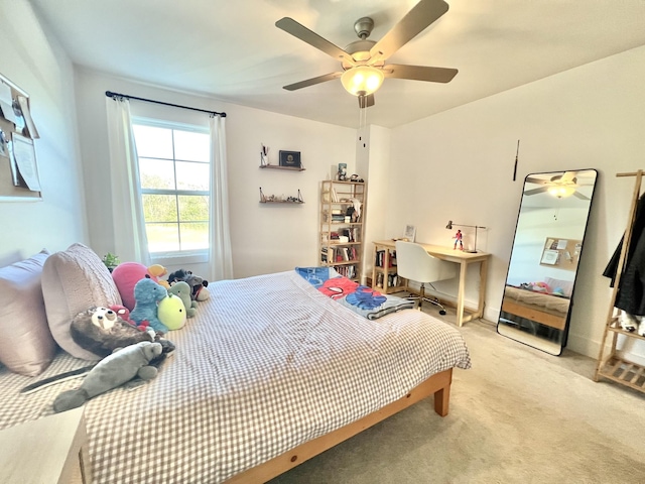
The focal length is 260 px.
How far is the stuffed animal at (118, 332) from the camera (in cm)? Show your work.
Edge pixels: (87, 309), (152, 341)
Physical size ≈ 29.1 cm
Size in the image = sqrt((152 - 87)^2 + (341 - 309)^2) = 72 px
Distance from the camera = focal length * physical size / size in the image = 260 * 29.1 / 72 = 105.1 cm
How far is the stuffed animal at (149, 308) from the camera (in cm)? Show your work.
Edge pixels: (149, 278), (149, 326)
Physical size ≈ 23.8 cm
Size in the image = 326 - 278 = 48 px
Distance from the camera = focal length * physical size / size in the image = 260 * 23.8 / 48 = 128.9 cm
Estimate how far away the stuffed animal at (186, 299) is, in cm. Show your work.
Edge pixels: (170, 283), (195, 314)
Physical size ≈ 23.5 cm
Size in the image = sqrt((195 - 170)^2 + (314 - 283)^2) = 40 px
Distance from the camera = focal length * physical size / size in the image = 260 * 23.5 / 40 = 152.8 cm
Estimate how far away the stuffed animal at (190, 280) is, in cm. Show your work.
Edge pixels: (169, 274), (208, 297)
Physical size ≈ 30.9 cm
Size in the image = sqrt((208 - 169)^2 + (297 - 274)^2) = 45 px
Distance from the camera = focal length * physical size / size in the image = 260 * 30.9 / 45 = 178.5 cm
